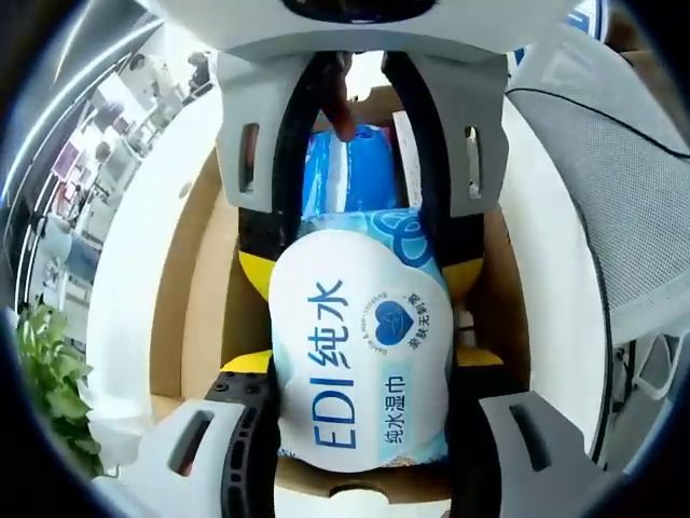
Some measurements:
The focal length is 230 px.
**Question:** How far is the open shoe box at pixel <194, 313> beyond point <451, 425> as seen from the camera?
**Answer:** About 13.3 cm further away.

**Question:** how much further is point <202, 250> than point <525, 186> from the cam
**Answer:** My estimate is 3.2 cm.

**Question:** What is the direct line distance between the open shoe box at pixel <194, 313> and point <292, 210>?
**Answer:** The distance is about 20.1 cm.

